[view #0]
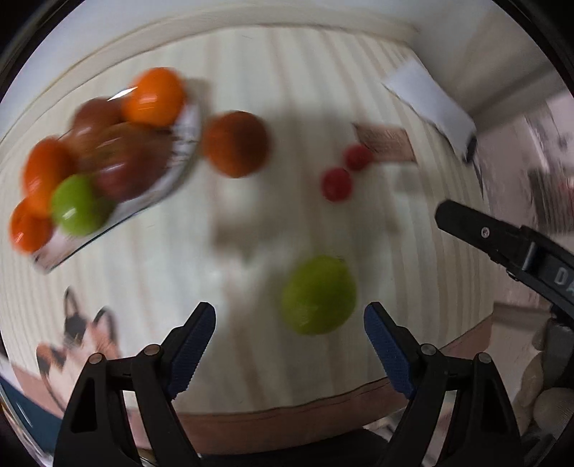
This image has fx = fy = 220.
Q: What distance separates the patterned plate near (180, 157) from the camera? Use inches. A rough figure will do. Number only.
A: 6
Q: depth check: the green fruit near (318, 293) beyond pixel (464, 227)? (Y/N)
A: Y
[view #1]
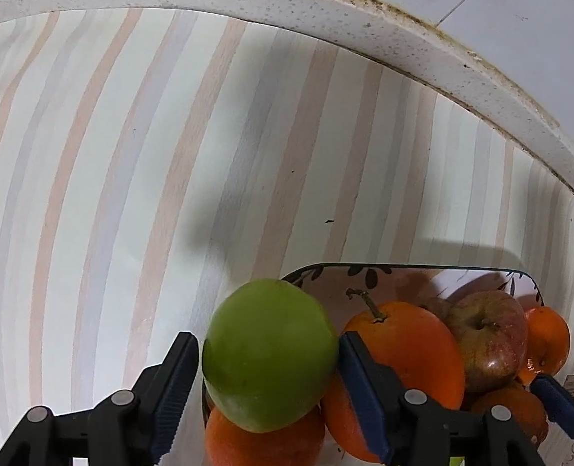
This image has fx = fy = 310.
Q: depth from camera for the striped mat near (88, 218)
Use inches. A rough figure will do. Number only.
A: 6
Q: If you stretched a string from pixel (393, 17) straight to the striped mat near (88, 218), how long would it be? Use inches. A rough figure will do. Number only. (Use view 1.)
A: 9
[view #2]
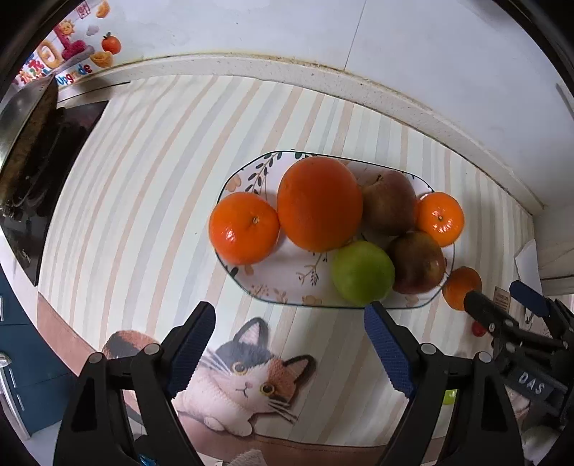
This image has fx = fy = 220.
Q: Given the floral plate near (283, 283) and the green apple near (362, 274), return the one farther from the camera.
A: floral plate
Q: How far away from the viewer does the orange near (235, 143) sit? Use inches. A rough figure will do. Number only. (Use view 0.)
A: 6
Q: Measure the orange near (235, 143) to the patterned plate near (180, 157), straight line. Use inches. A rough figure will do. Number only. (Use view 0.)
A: 2
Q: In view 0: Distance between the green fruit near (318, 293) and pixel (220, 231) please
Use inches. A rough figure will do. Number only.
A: 4
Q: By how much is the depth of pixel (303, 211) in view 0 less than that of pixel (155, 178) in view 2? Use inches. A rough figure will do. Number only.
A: 2
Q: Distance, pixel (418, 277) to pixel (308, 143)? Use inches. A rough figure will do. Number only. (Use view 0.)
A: 7
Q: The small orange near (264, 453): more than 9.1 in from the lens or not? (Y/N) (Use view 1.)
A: N
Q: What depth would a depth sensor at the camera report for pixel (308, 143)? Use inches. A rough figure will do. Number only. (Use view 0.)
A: 8
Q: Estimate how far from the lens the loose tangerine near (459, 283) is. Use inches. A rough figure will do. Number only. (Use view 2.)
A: 8
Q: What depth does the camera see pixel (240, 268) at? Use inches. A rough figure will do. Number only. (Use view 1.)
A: 7
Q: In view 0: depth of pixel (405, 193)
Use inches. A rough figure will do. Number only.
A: 8
